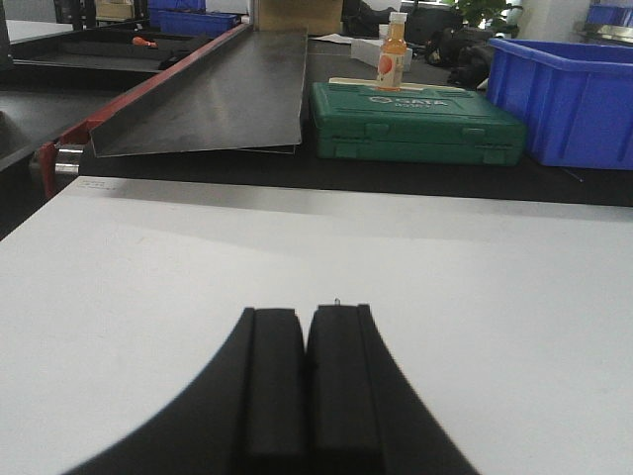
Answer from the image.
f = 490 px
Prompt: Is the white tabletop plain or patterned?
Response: Plain

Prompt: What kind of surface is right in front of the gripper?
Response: A white tabletop

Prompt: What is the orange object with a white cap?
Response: A bottle

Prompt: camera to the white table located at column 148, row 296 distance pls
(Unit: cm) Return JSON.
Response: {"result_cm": 48.7}

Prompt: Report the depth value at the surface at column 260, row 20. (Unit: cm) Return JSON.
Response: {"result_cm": 252.9}

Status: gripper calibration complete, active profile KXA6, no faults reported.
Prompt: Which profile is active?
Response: KXA6

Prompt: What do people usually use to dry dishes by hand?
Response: A dish towel

